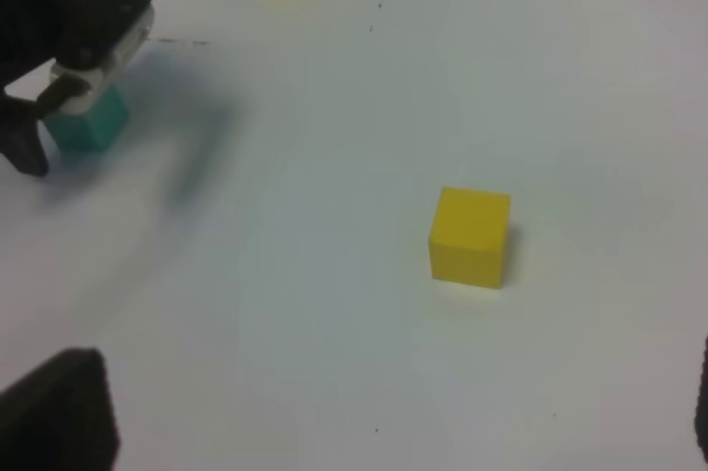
[request] Sliding the camera sideways to get the yellow block @ (472, 219) out of the shot quickest, which way should it move, right or left?
[reply] left
[request] Relative to the gripper in the camera image, which side does the teal block @ (89, 131) leave unoccupied, left or right?
[reply] right
[request] If I want a cropped picture showing the teal block @ (89, 131) without the yellow block @ (472, 219), should I cut from the right or left side?
[reply] right
